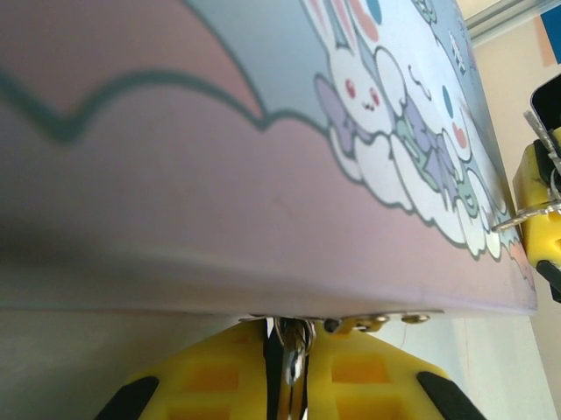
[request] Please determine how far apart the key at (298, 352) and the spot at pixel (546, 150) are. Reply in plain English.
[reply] ~3.4 inches
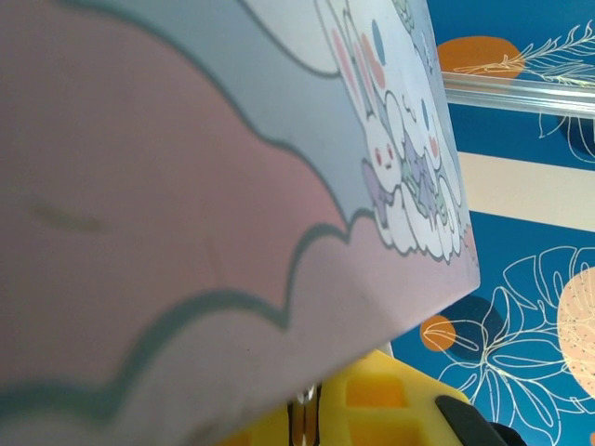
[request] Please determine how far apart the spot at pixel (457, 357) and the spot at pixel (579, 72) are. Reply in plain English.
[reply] ~20.8 inches
